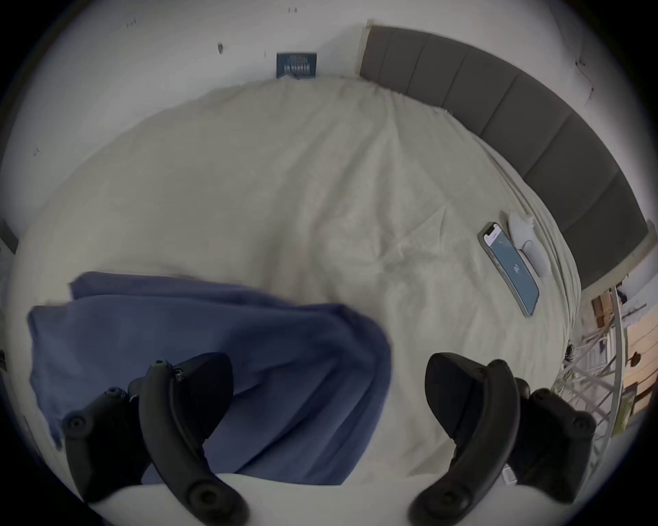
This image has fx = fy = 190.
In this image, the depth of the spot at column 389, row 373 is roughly 14.2 centimetres.
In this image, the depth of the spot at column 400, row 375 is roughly 14.9 centimetres.
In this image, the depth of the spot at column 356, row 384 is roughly 13.7 centimetres.
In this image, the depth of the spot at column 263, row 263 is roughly 17.5 centimetres.
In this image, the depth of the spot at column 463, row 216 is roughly 24.2 centimetres.
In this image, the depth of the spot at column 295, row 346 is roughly 14.8 centimetres.
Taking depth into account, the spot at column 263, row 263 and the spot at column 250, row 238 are 3.2 centimetres apart.
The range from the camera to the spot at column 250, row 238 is 18.5 centimetres.
